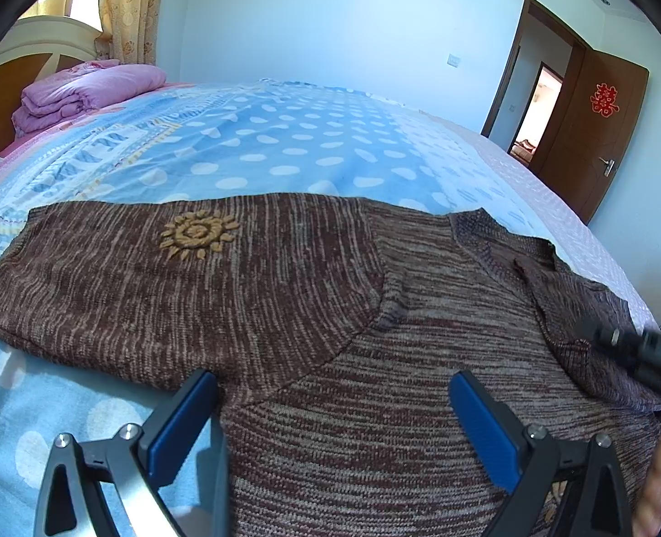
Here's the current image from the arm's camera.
What's the z-distance of the collar near (499, 251) from the camera? Reply in plain English. The distance from the camera to the collar near (499, 251) comes out to 21.4 centimeters.
Can you measure the collar near (499, 251) to the bed near (272, 136)? Reply in plain English. The segment joining the collar near (499, 251) and the bed near (272, 136) has a length of 30.6 centimeters.
Camera-to-sweater near (363, 346) range? Reply in plain English. The picture puts the sweater near (363, 346) at a depth of 12.2 centimeters.
Which is the more distant of the bed near (272, 136) and pixel (401, 60)? Reply in plain English. Of the pair the bed near (272, 136) and pixel (401, 60), the one farther out is pixel (401, 60).
